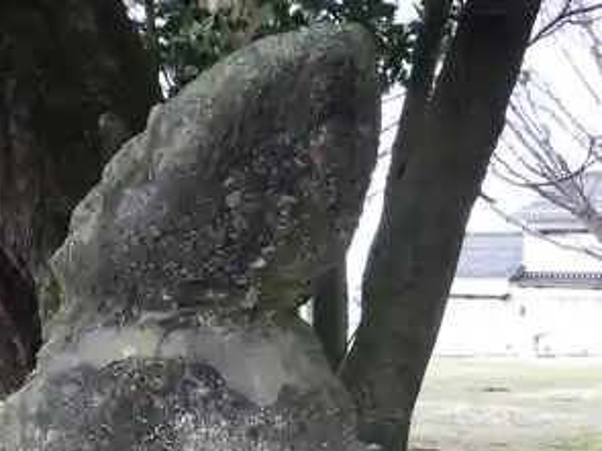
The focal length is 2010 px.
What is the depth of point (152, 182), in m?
1.652
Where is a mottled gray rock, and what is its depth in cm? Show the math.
Location: (233, 184)
Endpoints: (54, 331), (372, 66)
Apparent size = √((372 − 54)² + (331 − 66)²) = 414 px
Actual size ≈ 34.0 cm
Depth = focal length × actual size ÷ apparent size = 2010 × 34.0 ÷ 414 = 165.1 cm
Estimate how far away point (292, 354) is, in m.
1.681
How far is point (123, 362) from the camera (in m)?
1.676
